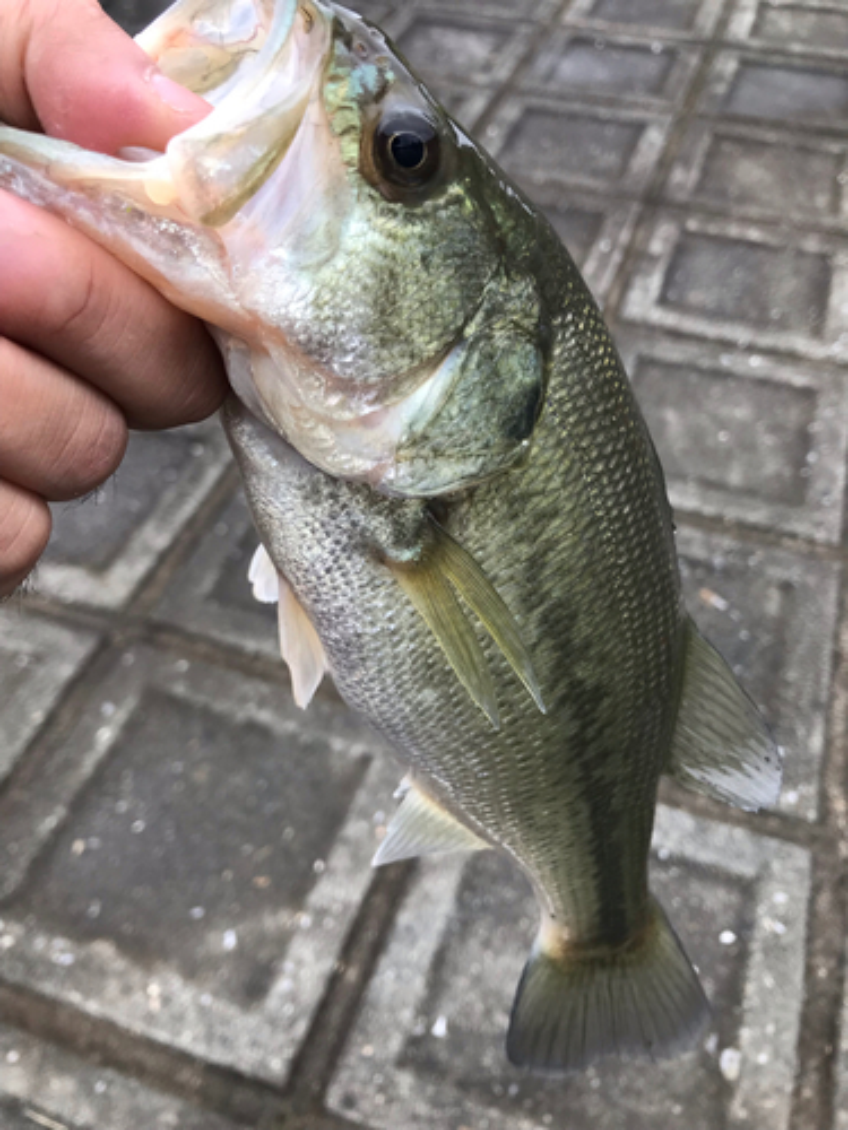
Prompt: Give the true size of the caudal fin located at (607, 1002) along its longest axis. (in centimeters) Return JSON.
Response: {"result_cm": 4.0}

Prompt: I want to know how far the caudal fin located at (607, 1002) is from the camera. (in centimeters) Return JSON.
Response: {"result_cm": 25.3}

